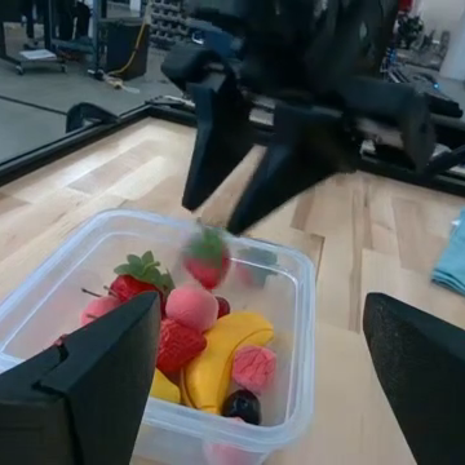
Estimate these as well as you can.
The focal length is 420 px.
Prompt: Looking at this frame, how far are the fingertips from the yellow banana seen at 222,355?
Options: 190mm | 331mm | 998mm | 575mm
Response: 190mm

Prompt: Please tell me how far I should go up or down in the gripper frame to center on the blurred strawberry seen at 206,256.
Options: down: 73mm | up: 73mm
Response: down: 73mm

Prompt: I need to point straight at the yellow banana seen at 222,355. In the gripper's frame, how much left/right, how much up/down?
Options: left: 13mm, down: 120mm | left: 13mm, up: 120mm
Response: left: 13mm, down: 120mm

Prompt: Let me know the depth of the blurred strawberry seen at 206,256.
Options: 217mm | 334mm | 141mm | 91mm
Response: 334mm

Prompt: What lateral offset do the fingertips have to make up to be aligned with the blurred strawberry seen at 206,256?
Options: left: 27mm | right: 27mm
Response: left: 27mm

